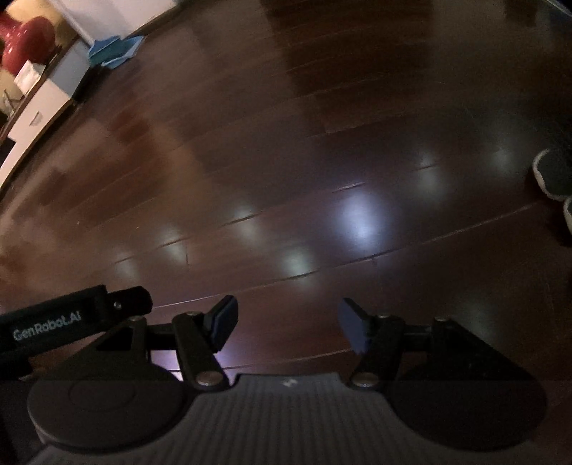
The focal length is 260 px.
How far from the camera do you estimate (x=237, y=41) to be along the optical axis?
86.5 centimetres

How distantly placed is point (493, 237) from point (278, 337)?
1.523ft

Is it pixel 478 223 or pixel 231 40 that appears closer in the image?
pixel 478 223

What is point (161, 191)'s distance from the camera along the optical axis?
2.247ft

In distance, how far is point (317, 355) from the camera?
0.446 meters

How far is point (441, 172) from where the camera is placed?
48.2 centimetres

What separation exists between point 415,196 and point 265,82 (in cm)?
55.3

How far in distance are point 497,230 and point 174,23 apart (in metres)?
1.829

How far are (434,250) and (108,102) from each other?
1.532 metres

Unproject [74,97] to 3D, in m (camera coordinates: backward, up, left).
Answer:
(-1.008, 0.810, 1.170)

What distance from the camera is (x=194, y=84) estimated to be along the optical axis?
2.714 ft

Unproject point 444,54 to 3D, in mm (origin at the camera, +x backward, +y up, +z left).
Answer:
(-579, 586, -506)

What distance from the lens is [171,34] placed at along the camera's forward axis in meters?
1.142

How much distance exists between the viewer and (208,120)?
28.53 inches

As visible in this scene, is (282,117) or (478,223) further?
(282,117)

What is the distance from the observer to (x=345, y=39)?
2.297 ft

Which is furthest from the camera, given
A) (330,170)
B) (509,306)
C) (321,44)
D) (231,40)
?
(231,40)

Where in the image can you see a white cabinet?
(39, 104)
